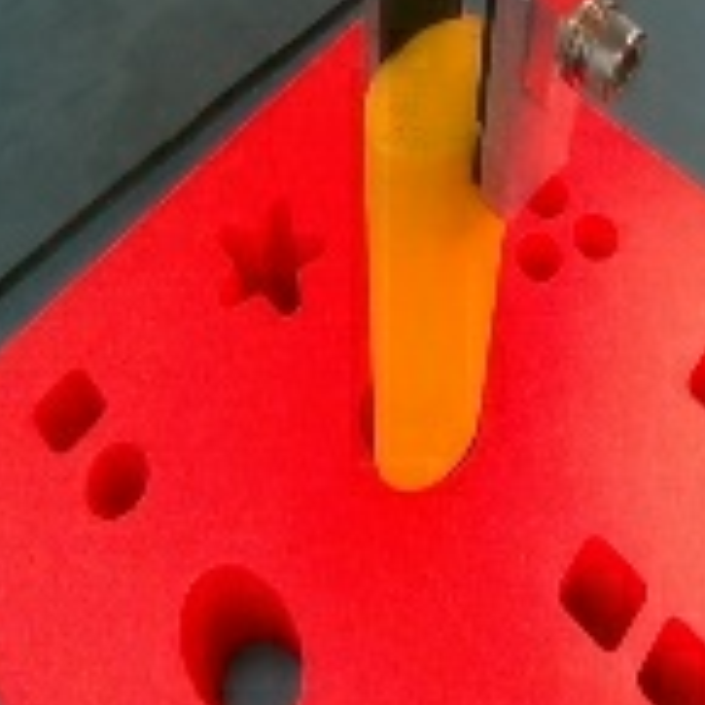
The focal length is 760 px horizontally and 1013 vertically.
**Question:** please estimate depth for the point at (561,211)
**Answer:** 25.9 centimetres

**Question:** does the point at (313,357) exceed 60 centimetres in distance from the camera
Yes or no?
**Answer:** No

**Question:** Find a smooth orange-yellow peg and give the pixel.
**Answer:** (430,299)

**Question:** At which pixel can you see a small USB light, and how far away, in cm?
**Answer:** Can't see any small USB light

